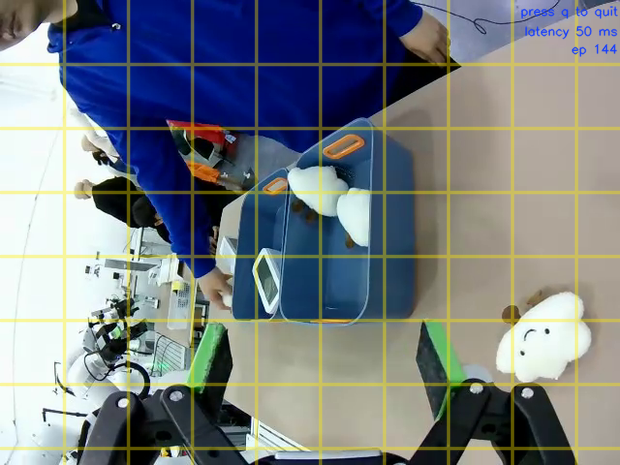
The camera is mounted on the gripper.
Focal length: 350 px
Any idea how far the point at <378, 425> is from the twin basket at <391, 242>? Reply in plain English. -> The direct distance between the point at <378, 425> and the twin basket at <391, 242> works out to 255 mm.
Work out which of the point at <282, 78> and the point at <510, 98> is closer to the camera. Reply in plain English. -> Out of the point at <282, 78> and the point at <510, 98>, closest to the camera is the point at <510, 98>.
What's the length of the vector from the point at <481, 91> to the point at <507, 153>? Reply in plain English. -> The straight-line distance between the point at <481, 91> and the point at <507, 153> is 106 mm.
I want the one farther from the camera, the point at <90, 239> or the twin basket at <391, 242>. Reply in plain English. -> Measured from the camera, the farther of the point at <90, 239> and the twin basket at <391, 242> is the point at <90, 239>.
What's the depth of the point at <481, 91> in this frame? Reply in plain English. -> The depth of the point at <481, 91> is 405 mm.
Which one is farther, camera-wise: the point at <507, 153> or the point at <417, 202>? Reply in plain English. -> Seen from the camera, of the point at <507, 153> and the point at <417, 202> the further one is the point at <417, 202>.
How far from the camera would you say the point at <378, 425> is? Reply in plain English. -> The point at <378, 425> is at a depth of 437 mm.
